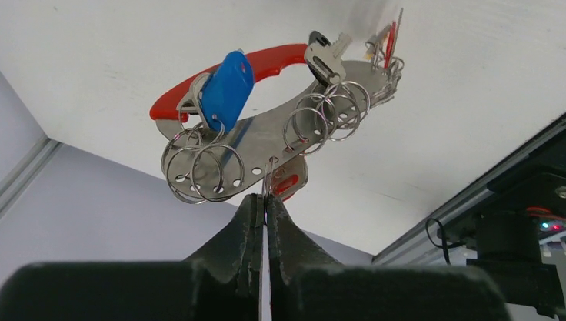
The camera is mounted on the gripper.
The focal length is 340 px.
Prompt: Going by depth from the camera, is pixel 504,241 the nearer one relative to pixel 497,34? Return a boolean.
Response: False

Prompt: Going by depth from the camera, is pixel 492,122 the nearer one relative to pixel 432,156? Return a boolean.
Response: True

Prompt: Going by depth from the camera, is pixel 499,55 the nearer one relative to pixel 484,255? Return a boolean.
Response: True

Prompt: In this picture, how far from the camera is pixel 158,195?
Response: 72.6 cm.

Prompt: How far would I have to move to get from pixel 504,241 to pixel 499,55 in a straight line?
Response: 24.3 cm.

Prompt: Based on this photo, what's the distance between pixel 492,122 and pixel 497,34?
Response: 10.2 cm.

